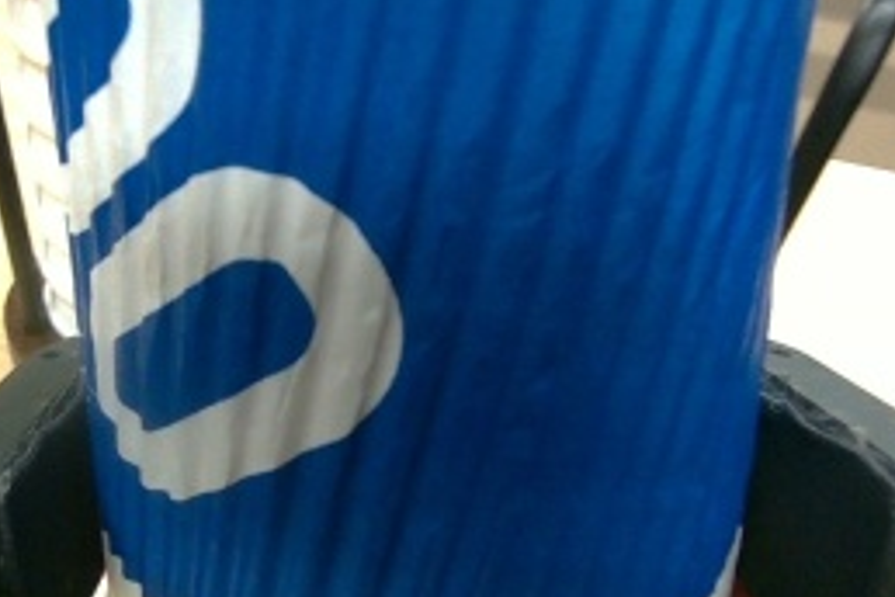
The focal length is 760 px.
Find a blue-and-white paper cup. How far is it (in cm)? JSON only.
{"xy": [428, 317], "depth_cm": 5.0}
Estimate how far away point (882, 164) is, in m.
1.378
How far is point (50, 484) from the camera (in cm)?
7.4
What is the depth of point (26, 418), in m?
0.076
